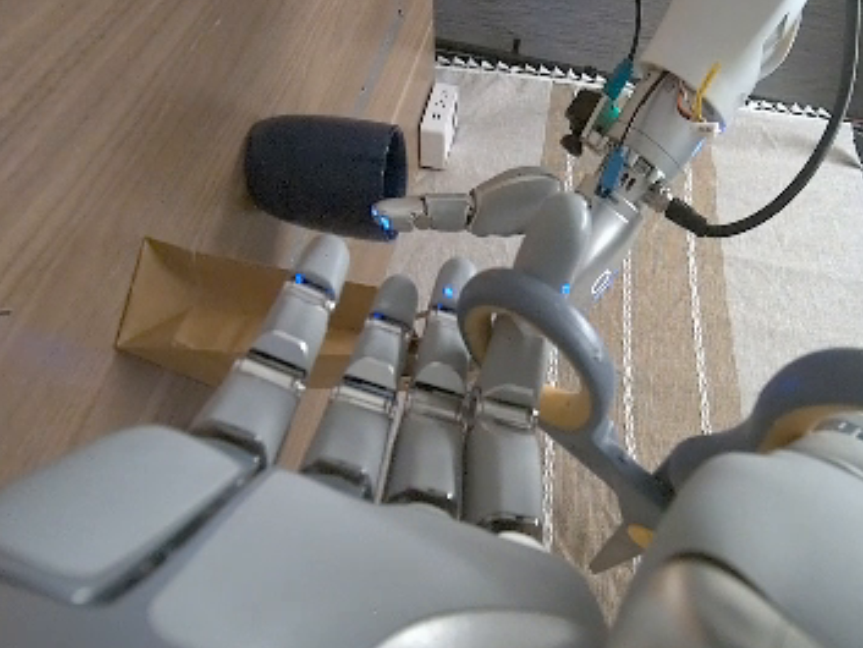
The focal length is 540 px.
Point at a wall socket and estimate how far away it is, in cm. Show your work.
Location: (446, 116)
Endpoints: (432, 170), (442, 85)
Span in the image = sqrt((442 - 432)^2 + (170 - 85)^2) = 86 px
Physical span ≈ 16.5 cm
Distance = focal length * physical span / span in the image = 540 * 16.5 / 86 = 103.6 cm
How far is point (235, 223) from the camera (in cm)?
39.8
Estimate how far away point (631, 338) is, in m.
0.812
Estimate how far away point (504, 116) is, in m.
1.053
